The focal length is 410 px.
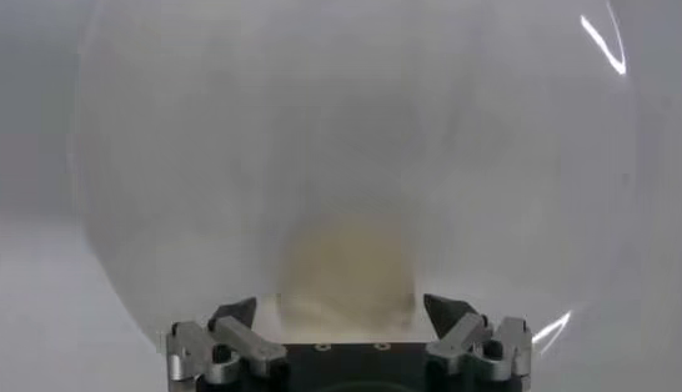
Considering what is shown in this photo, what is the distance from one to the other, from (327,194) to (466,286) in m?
0.106

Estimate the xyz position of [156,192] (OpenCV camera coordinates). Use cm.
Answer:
(-9.4, -0.2, 20.6)

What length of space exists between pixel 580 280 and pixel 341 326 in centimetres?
16.2

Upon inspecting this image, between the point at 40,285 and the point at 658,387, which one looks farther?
the point at 658,387

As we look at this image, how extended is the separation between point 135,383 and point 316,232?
13.1 centimetres

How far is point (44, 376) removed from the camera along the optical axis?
207 mm

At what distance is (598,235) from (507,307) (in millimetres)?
77

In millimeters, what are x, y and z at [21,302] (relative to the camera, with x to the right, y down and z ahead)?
(-165, 55, 203)

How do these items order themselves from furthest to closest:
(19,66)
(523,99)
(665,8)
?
(665,8), (523,99), (19,66)

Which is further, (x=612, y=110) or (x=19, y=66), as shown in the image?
(x=612, y=110)

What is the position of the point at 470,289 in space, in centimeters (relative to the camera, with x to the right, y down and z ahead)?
(8.1, 5.8, 25.9)

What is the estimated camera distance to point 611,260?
29.2 centimetres

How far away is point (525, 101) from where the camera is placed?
0.854ft

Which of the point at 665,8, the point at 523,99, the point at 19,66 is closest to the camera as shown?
the point at 19,66

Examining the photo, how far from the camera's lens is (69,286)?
8.18 inches

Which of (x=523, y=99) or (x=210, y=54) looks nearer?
(x=210, y=54)

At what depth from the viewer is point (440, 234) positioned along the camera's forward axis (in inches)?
9.99

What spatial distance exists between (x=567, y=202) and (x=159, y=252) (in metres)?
0.248

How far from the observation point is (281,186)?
0.748 feet

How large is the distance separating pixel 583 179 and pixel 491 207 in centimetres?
6.5

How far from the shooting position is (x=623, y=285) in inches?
11.81

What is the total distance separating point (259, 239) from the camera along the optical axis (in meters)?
0.227

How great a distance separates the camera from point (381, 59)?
236mm
